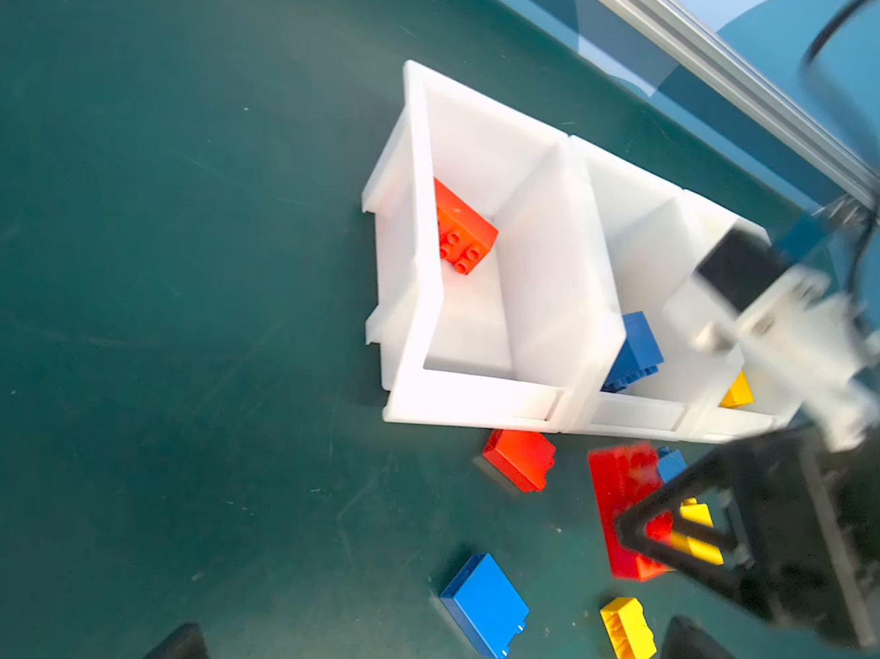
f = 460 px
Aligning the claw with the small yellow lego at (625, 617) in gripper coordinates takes 11.9 cm right and 16.4 cm down.
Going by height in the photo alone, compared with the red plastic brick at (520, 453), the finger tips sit lower.
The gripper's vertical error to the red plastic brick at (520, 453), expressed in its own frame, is 8.1 cm down.
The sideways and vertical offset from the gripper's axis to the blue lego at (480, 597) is 2.6 cm right and 11.8 cm down.
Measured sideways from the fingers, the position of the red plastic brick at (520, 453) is 5.6 cm right.
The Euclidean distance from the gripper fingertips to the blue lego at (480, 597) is 15.7 cm.
